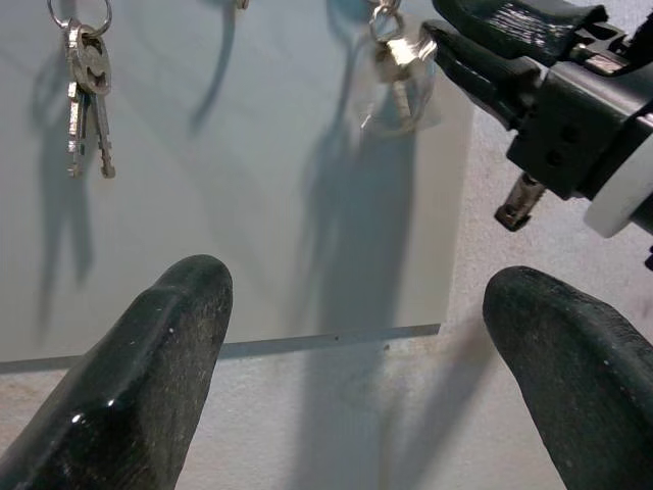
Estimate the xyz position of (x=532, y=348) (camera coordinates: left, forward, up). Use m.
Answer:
(-0.040, 0.082, -0.022)

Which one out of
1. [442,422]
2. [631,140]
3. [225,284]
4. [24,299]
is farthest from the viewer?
[442,422]

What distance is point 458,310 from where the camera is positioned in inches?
10.22

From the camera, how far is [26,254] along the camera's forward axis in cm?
18.0

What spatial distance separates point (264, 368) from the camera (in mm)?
232

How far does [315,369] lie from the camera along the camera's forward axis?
0.242 m

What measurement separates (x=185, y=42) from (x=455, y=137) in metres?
0.141

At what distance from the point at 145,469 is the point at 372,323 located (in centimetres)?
19.1

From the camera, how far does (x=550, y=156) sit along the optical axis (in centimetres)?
13.3

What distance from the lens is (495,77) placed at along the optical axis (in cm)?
14.4

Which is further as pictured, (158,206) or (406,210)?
(406,210)

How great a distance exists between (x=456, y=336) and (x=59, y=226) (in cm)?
22.8

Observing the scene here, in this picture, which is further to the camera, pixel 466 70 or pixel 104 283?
pixel 104 283

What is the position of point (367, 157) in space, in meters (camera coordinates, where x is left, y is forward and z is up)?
(-0.019, 0.213, 0.043)

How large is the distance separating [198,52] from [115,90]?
0.125 feet

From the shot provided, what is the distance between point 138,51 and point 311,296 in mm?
141

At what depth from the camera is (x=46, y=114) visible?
166 millimetres

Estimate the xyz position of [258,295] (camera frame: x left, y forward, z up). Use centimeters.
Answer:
(3.8, 21.7, -2.9)

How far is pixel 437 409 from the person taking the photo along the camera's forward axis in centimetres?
27.9

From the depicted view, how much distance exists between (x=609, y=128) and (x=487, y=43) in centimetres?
5.3

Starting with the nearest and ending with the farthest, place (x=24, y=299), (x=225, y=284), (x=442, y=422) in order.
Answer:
(x=225, y=284) < (x=24, y=299) < (x=442, y=422)

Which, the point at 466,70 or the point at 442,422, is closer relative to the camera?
the point at 466,70

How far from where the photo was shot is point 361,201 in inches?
8.61
